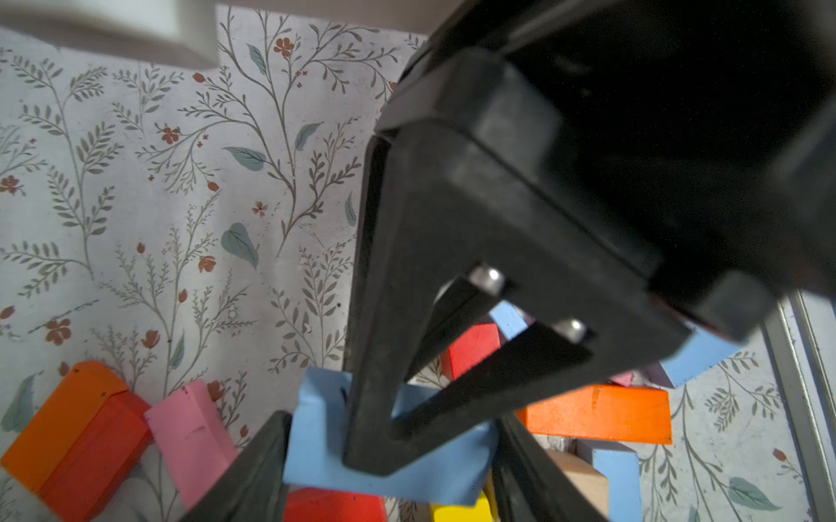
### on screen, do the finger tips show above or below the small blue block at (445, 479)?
Above.

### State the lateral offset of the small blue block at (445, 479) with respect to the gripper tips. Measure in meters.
Right by 0.014 m.

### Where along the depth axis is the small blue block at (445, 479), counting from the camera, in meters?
0.087 m.

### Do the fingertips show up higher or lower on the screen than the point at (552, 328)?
Lower.

